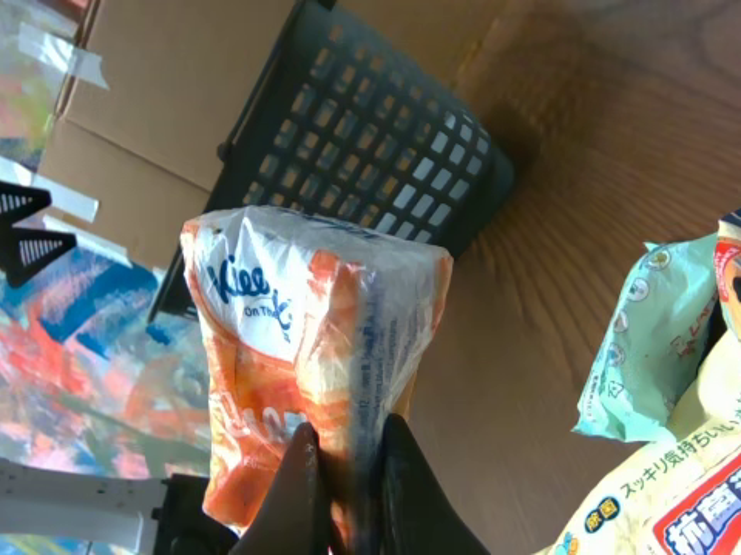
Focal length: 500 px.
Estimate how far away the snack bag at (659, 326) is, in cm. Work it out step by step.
Actual size ≈ 10.6 cm
Opposite edges: (618, 439), (691, 240)
Size in pixels = √((691 − 618)² + (439 − 240)²) = 212 px
Depth = focal length × actual size ÷ size in pixels = 500 × 10.6 ÷ 212 = 25.0 cm
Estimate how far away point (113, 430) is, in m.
1.239
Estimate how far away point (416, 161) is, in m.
0.494
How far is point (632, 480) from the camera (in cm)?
22.1
